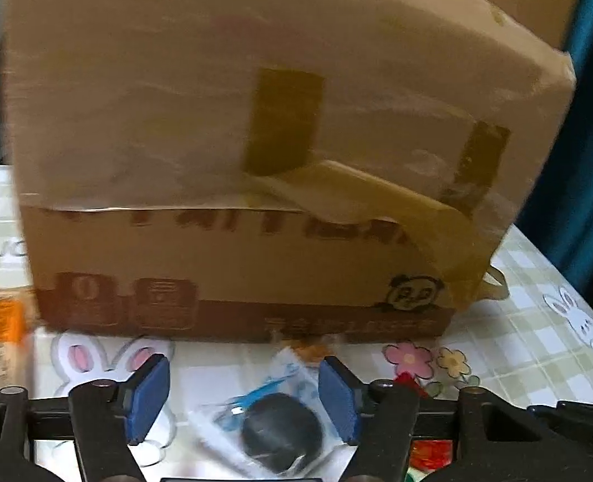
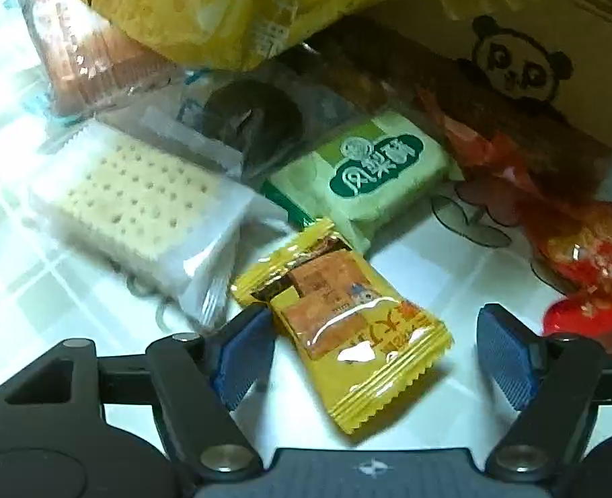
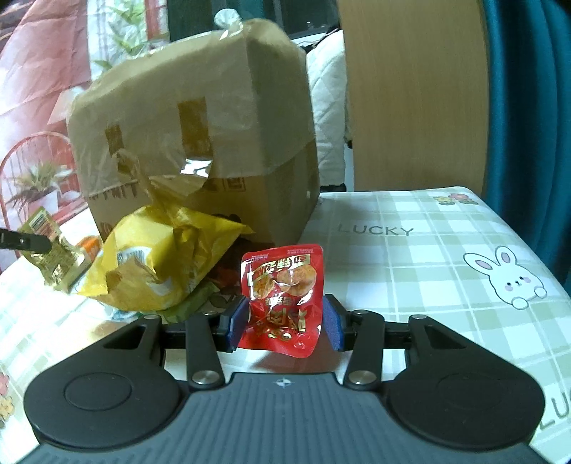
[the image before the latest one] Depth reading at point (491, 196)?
20.9 cm.

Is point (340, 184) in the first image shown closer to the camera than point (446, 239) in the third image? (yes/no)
Yes.

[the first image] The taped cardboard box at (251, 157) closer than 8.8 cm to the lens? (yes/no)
No.

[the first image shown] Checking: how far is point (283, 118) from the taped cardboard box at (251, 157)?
2.4 cm.

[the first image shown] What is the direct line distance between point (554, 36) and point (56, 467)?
79.0 cm.

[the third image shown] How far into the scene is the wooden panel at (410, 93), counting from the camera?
43.4 cm.

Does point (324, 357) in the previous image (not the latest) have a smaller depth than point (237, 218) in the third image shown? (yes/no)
Yes.

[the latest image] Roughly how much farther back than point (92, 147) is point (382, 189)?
33.5 cm.

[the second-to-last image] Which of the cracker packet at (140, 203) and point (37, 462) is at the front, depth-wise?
Point (37, 462).

